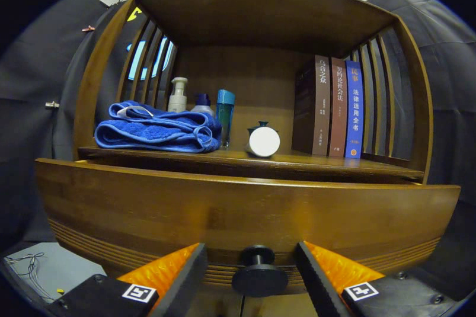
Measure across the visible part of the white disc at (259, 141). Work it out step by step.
Actual size ≈ 3.6 cm
Opposite edges: (249, 141), (279, 141)
Apparent size = 279 - 249 = 30 px
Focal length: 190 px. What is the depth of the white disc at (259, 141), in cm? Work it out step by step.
Distance from the camera = focal length × actual size / apparent size = 190 × 3.6 / 30 = 22.8 cm
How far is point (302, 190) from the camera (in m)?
0.131
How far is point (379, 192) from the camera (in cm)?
13.4
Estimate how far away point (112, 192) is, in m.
0.129
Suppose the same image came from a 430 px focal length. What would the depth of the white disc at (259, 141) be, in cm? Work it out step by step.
Distance from the camera = focal length × actual size / apparent size = 430 × 3.6 / 30 = 51.6 cm
